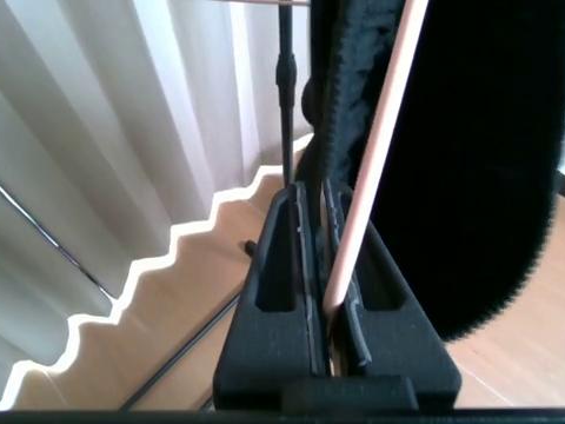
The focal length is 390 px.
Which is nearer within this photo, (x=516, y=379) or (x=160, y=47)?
(x=160, y=47)

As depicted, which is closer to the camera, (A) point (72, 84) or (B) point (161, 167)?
(A) point (72, 84)

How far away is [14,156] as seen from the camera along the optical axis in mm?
729

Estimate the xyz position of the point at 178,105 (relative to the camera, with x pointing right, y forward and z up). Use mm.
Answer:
(-255, 932, 260)

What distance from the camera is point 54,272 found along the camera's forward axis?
964mm

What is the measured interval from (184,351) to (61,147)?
71.7 centimetres

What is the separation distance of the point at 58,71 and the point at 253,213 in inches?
34.19

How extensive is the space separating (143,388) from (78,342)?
26.6 cm

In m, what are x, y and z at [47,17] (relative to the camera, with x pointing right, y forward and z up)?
(-0.397, 0.639, 0.330)

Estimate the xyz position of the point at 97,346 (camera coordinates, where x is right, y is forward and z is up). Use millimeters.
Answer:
(-588, 1197, -428)

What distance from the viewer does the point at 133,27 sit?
748 mm

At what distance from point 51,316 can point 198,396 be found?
475 millimetres

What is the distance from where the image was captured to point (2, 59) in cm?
62.8

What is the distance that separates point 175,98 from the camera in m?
0.913

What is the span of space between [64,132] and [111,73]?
154mm

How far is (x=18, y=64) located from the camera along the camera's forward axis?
2.123 feet

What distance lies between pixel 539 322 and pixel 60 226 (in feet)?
4.585

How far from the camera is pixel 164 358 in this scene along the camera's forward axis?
1173mm

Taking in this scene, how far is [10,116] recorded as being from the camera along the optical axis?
2.240 ft

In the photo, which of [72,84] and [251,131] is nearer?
[72,84]

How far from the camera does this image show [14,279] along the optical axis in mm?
893
